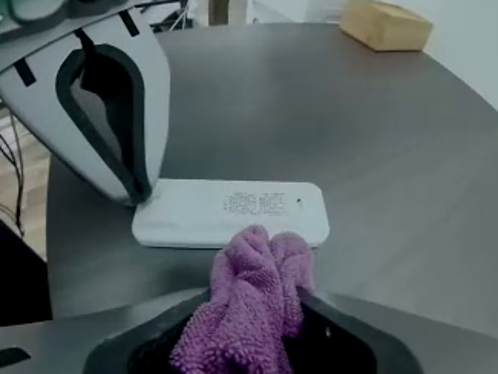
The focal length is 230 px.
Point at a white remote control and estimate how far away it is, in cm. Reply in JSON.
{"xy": [187, 213], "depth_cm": 14.2}
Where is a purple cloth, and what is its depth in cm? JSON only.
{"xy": [232, 360], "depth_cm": 6.0}
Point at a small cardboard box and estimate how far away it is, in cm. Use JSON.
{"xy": [382, 25], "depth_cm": 37.9}
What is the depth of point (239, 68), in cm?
30.1
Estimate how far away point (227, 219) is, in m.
0.14
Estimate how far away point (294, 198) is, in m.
0.16
